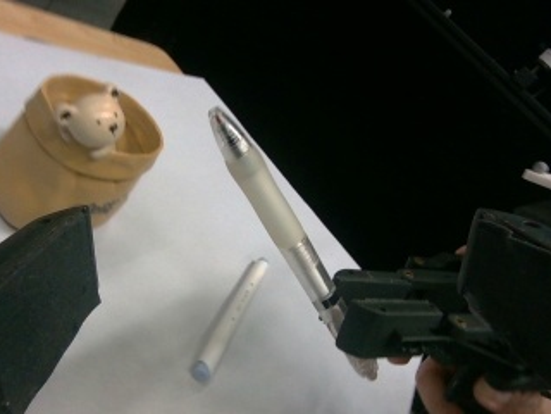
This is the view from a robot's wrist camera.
* **viewer distance to point (353,311):** 15 centimetres.
* **point (319,200)–point (204,352) distance:** 96 centimetres.
* **further back: point (484,233) or point (541,157):** Point (541,157).
* **closer one (point (319,245), point (319,200)):** Point (319,245).
* **measured depth of point (135,250):** 27 centimetres.
* **measured depth of point (204,352):** 24 centimetres.
